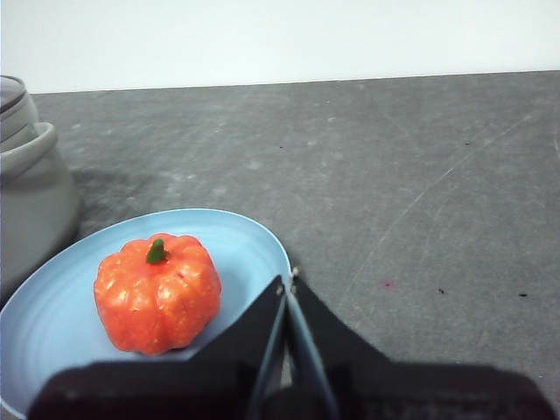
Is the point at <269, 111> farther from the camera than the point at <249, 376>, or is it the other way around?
Checking the point at <269, 111> against the point at <249, 376>, the farther from the camera turns out to be the point at <269, 111>.
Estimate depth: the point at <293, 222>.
The point at <293, 222> lies at roughly 368 mm from the camera.
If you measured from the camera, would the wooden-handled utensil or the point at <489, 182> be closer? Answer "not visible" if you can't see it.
not visible
